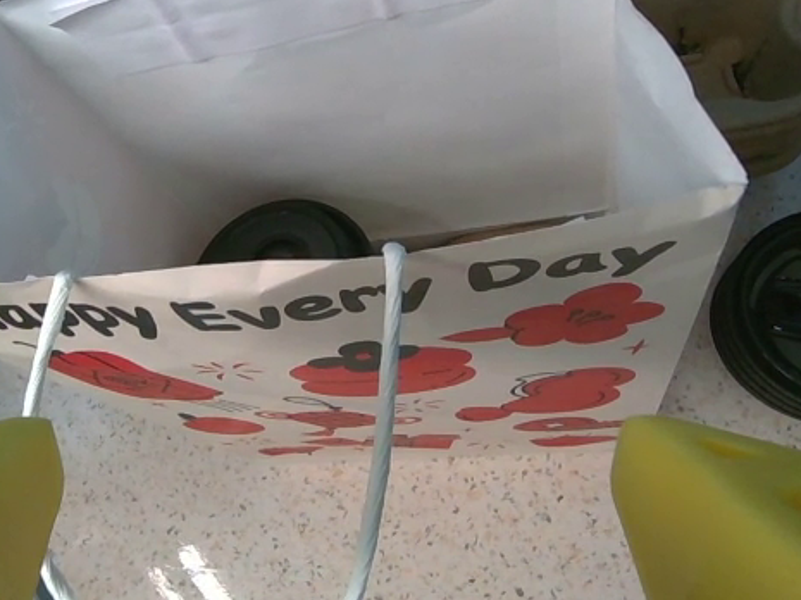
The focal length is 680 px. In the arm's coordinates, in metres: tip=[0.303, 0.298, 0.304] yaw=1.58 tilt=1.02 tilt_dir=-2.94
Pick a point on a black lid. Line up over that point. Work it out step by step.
Black lid: at (791, 318)
Spot straight below the gripper: (512, 555)
Offset right in the image ≈ 0.140 m
Offset up in the image ≈ 0.091 m
Image right, in the arm's axes = (cos(yaw), sin(yaw)) = (cos(1.58), sin(1.58)) = (-0.009, 1.000)
Image up, in the arm's axes = (-sin(yaw), cos(yaw)) = (-1.000, -0.009)
Move = offset right × image right + offset up × image up = 0.140 × (-0.009, 1.000) + 0.091 × (-1.000, -0.009) = (-0.092, 0.139) m
New position = tip + move = (0.303, 0.298) + (-0.092, 0.139) = (0.211, 0.437) m
Distance to move = √((-0.092)² + 0.139²) = 0.167 m
Lined up before the move (within 0.02 m)? 0.167 ≥ 0.02, so no
